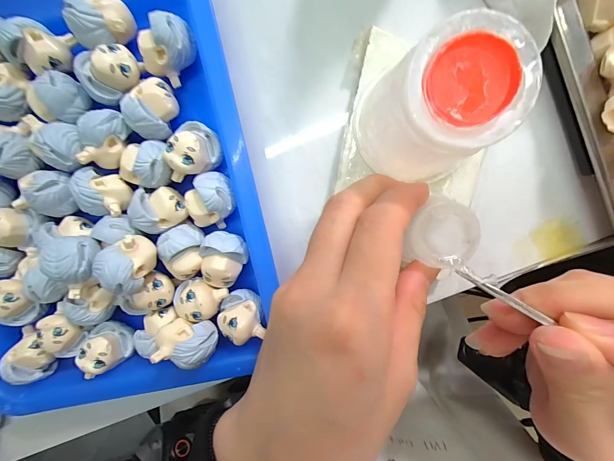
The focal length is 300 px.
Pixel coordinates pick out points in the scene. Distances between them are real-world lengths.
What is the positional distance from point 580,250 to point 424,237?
11.0 cm

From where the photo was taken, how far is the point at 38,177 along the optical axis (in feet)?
0.49

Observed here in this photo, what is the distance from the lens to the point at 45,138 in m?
0.14

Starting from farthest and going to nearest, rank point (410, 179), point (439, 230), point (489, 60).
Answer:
1. point (410, 179)
2. point (439, 230)
3. point (489, 60)

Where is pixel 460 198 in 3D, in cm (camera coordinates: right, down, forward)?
(7.9, -1.6, 15.2)

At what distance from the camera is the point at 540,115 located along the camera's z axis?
15.3cm

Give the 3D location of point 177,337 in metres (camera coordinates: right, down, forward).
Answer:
(-0.062, 0.051, 0.141)

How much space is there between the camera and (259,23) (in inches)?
6.00

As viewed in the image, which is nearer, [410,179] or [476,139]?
[476,139]

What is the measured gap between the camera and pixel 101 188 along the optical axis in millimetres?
147

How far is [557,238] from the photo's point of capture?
0.16m

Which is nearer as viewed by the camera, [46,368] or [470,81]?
[470,81]

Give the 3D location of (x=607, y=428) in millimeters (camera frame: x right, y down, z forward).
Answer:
(100, 66, 99)

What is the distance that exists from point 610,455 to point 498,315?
0.05 meters

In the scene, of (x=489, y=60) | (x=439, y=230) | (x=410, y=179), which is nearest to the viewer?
(x=489, y=60)

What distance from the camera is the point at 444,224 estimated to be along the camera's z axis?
0.12 m

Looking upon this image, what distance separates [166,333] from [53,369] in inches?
3.51

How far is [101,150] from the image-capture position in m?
0.14

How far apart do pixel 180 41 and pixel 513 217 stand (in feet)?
0.62

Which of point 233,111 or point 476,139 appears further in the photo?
point 233,111

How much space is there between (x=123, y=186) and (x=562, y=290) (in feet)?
0.64

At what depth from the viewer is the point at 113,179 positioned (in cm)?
15.1

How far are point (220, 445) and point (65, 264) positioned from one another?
0.344 feet
